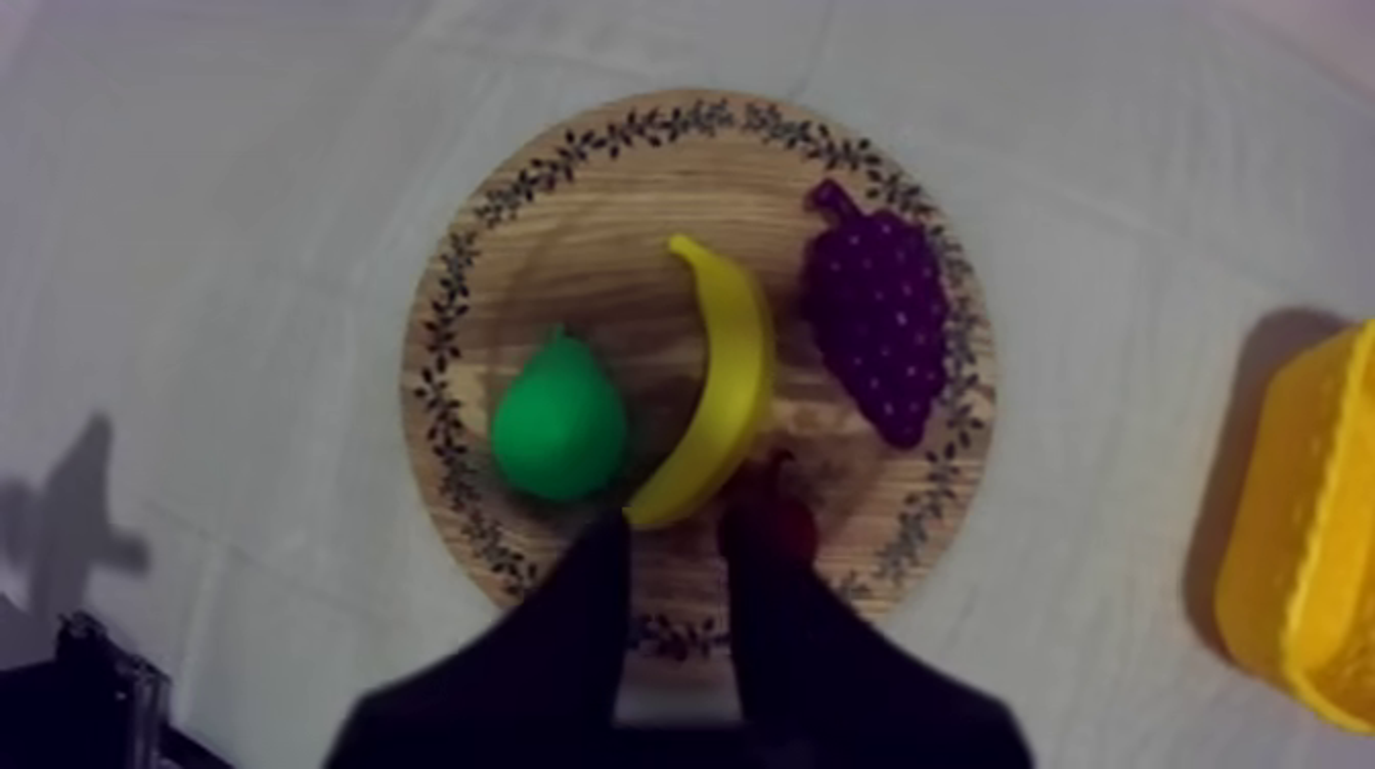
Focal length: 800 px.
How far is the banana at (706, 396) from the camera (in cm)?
38.1
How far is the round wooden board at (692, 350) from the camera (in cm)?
41.7
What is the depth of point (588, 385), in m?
0.37
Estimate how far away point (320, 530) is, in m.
0.40
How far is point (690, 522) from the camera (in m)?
0.39
